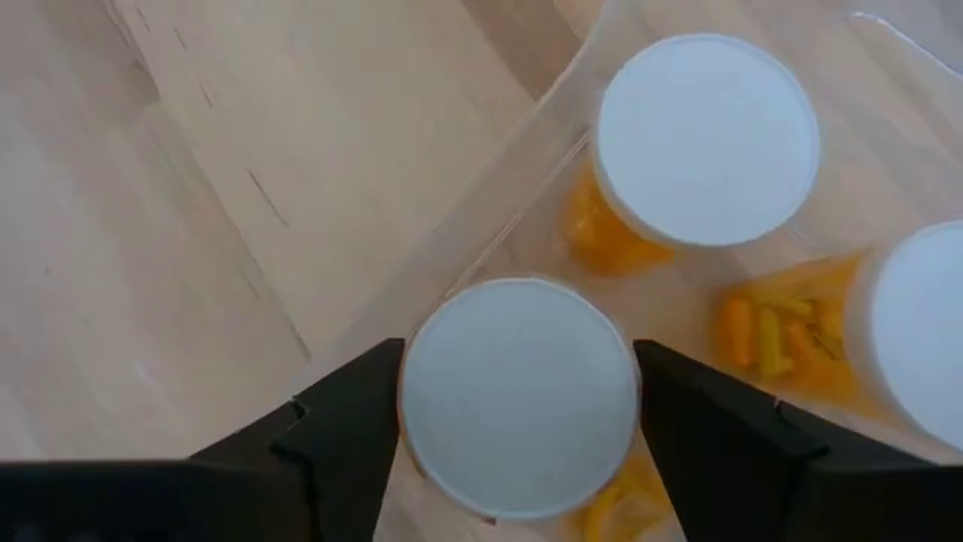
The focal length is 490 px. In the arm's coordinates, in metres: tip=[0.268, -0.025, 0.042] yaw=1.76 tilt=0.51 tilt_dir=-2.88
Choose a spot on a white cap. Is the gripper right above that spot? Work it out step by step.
White cap: at (519, 374)
Spot straight below the gripper: (527, 357)
Error right in the picture: about -0.003 m
Error up in the picture: about -0.003 m
Picture right, in the arm's axes = (cos(yaw), sin(yaw)) = (cos(1.76), sin(1.76)) = (-0.188, 0.982)
Picture up, in the arm's axes = (-sin(yaw), cos(yaw)) = (-0.982, -0.188)
Move = error right * picture right + error up * picture up = -0.003 * (-0.188, 0.982) + (-0.003) * (-0.982, -0.188) = (0.004, -0.002) m
Goal = tip + move = (0.268, -0.025) + (0.004, -0.002) = (0.272, -0.027) m
Length of the move = sqrt(0.004^2 + (-0.002)^2) = 0.004 m
Lined up (within 0.02 m)? 0.004 < 0.02, so yes
